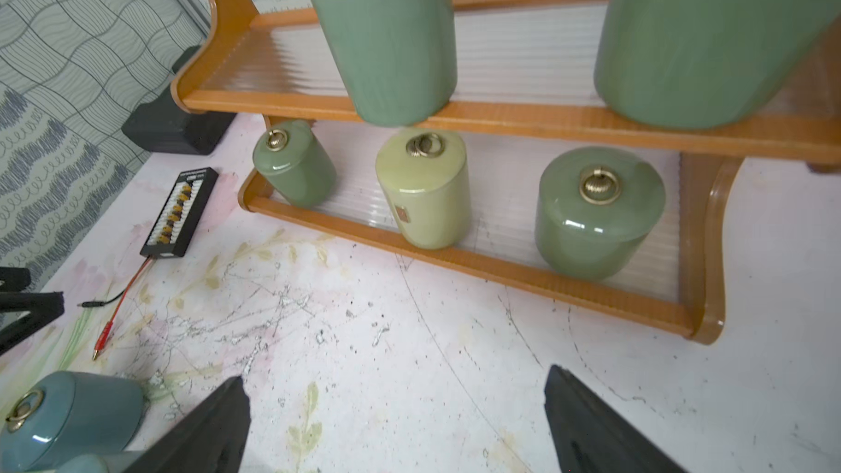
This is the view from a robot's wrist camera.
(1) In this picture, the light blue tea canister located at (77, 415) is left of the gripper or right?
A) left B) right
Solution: A
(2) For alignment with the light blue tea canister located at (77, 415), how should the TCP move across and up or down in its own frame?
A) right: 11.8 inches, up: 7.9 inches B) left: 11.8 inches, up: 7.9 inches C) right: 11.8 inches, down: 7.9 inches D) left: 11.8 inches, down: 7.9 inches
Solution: D
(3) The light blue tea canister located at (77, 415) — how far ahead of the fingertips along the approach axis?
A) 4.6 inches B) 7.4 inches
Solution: A
